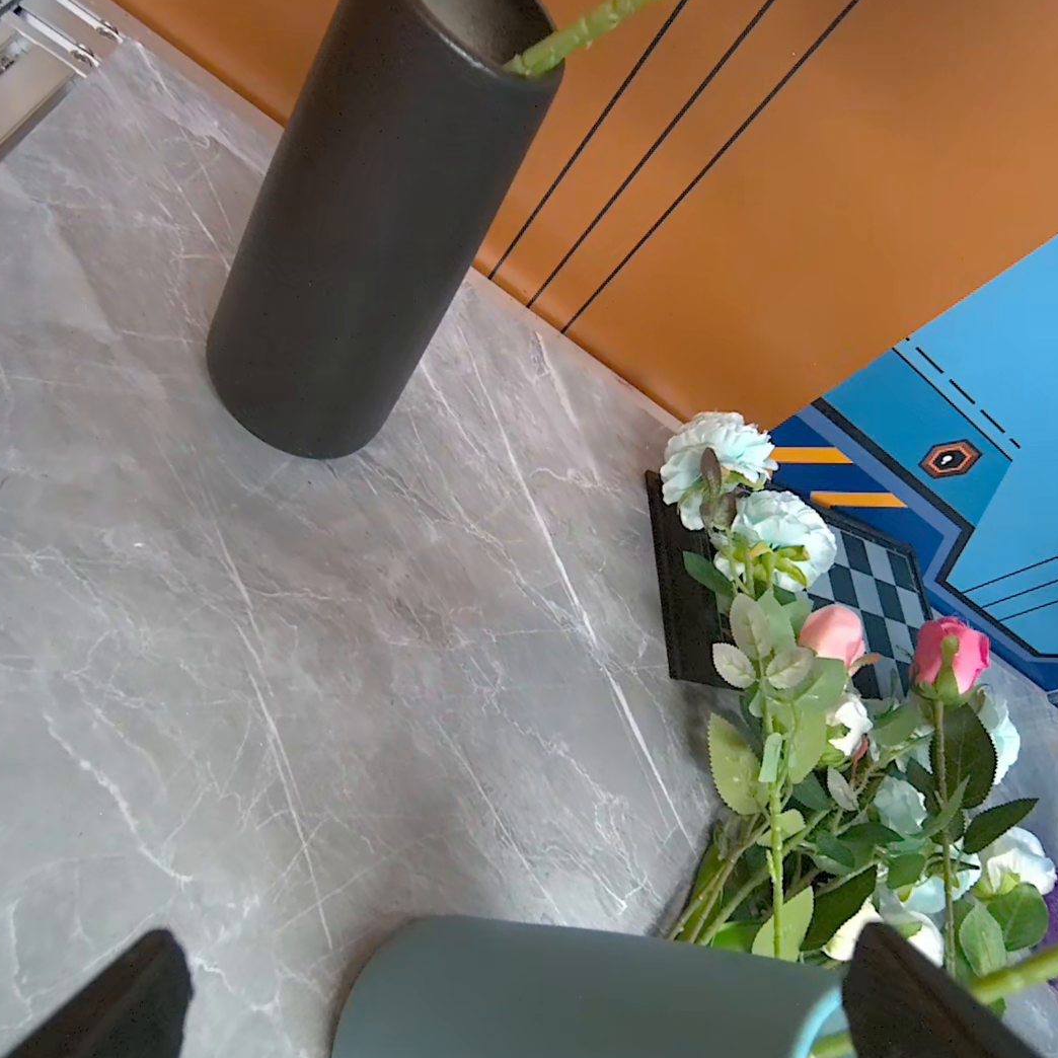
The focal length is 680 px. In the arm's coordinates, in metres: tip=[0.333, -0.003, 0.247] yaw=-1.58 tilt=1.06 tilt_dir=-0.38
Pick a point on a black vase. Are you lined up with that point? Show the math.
Black vase: at (411, 129)
Spot straight below the gripper: (194, 959)
Gap right in the image ≈ -0.015 m, ignoring height (the point only appears right of the landing spot because of the viewpoint)
Gap up in the image ≈ 0.233 m
Image right, in the arm's axes = (cos(yaw), sin(yaw)) = (cos(-1.58), sin(-1.58)) = (-0.009, -1.000)
Image up, in the arm's axes = (-sin(yaw), cos(yaw)) = (1.000, -0.009)
Move = gap right × image right + gap up × image up = -0.015 × (-0.009, -1.000) + 0.233 × (1.000, -0.009) = (0.233, 0.013) m
Goal = tip + move = (0.333, -0.003) + (0.233, 0.013) = (0.566, 0.010) m
Distance to move = √(0.233² + 0.013²) = 0.233 m
Lined up (within 0.02 m)? 0.233 ≥ 0.02, so no
